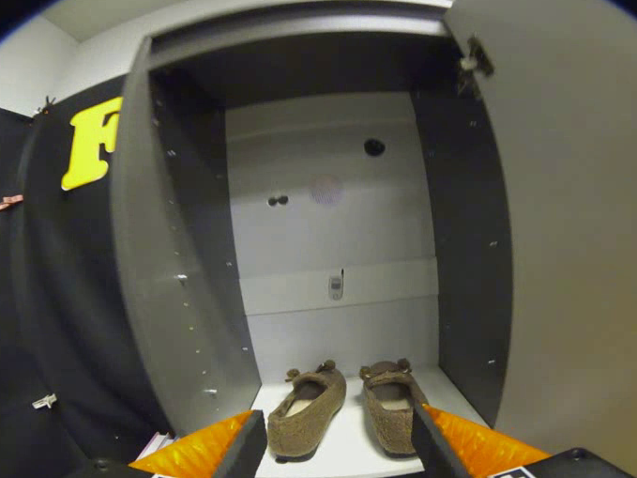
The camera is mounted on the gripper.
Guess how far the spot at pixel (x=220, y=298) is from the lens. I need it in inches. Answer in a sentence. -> In this image, the depth of the spot at pixel (x=220, y=298) is roughly 16.6 in.
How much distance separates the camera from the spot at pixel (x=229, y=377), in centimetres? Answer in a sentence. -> The z-distance from the camera to the spot at pixel (x=229, y=377) is 37.6 cm.
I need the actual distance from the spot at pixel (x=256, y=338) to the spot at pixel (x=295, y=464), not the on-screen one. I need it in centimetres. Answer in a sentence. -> The spot at pixel (x=256, y=338) and the spot at pixel (x=295, y=464) are 28.1 cm apart.
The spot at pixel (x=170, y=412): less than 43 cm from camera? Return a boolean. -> true
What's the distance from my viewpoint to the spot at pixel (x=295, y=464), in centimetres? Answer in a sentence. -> The depth of the spot at pixel (x=295, y=464) is 26.8 cm.
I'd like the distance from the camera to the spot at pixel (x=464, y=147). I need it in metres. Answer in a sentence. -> From the lens, the spot at pixel (x=464, y=147) is about 0.345 m away.
